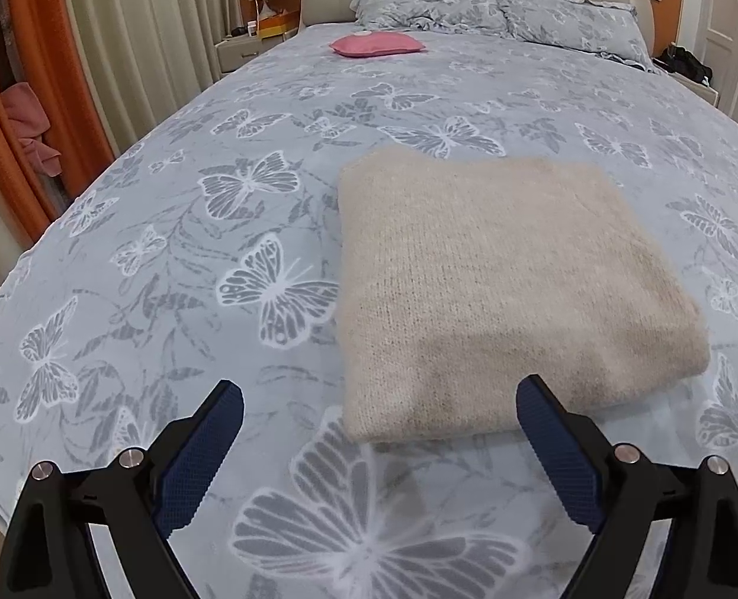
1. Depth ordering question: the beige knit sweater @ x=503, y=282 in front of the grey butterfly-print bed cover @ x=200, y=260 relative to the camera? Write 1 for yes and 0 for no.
1
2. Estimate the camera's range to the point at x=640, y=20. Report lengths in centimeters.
100 cm.
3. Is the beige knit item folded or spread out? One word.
Folded
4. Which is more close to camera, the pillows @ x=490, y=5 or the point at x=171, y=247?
The point at x=171, y=247.
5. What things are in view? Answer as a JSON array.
["bed", "grey butterfly-print bed cover", "folded beige knit item", "pink cushion", "pillows", "curtains", "nightstands", "gripper fingers"]
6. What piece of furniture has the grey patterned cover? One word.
Bed
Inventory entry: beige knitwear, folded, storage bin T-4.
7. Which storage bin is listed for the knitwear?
The knitwear is listed under storage bin T-4.
